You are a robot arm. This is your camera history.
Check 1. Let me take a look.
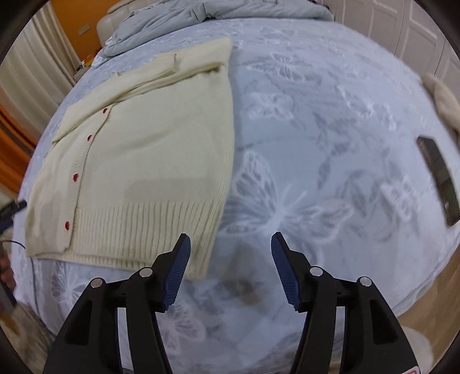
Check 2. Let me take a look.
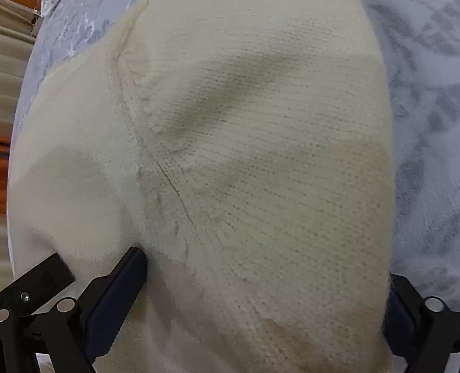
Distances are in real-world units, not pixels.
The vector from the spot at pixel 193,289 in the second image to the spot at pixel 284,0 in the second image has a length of 0.110 metres.
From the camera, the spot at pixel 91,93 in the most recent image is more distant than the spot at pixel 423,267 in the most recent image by 0.035 metres.
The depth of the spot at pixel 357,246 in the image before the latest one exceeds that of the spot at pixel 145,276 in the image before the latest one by 0.063 metres.
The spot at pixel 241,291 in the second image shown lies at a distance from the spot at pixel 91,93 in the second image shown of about 0.116 metres.
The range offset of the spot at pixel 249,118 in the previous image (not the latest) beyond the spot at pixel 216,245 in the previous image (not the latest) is 0.058 metres.
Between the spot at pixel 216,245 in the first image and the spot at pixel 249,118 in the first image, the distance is 0.159 metres.
